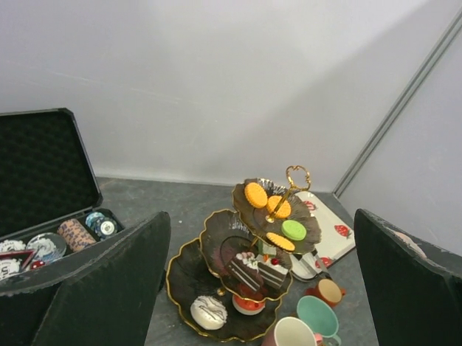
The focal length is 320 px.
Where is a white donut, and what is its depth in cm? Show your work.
Pixel: (208, 311)
Endpoints: (193, 302), (224, 323)
Size in pixels = √((224 - 193)² + (323 - 302)²) = 37 px
Real size ≈ 6.9 cm
Depth = focal length · real size / size in pixels = 320 · 6.9 / 37 = 59.7 cm
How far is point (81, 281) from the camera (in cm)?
7.7
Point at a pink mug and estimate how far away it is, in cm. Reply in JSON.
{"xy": [288, 339], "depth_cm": 55.7}
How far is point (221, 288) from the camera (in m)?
0.664
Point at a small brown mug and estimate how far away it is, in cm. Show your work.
Pixel: (328, 291)
Endpoints: (316, 286), (342, 298)
Size in pixels = √((342 - 316)² + (298 - 286)²) = 29 px
Real size ≈ 6.8 cm
Depth = focal length · real size / size in pixels = 320 · 6.8 / 29 = 75.0 cm
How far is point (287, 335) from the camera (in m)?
0.557
